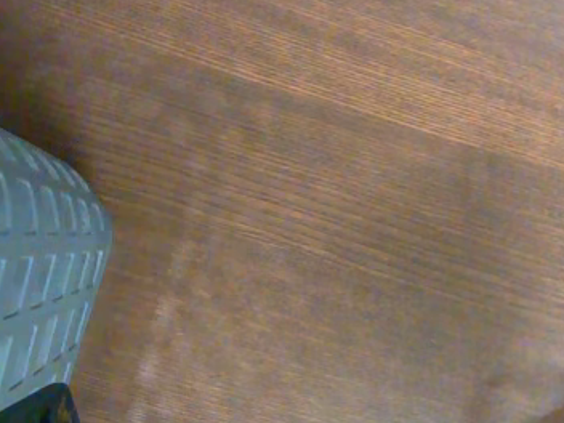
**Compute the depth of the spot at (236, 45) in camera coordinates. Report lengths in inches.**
14 inches

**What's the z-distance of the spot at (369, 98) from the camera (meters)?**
0.36 meters

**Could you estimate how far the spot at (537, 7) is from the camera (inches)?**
14 inches

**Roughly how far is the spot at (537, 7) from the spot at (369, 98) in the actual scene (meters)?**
0.14 meters

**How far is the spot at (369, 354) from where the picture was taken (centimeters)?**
35 centimeters

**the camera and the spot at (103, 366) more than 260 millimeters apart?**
yes

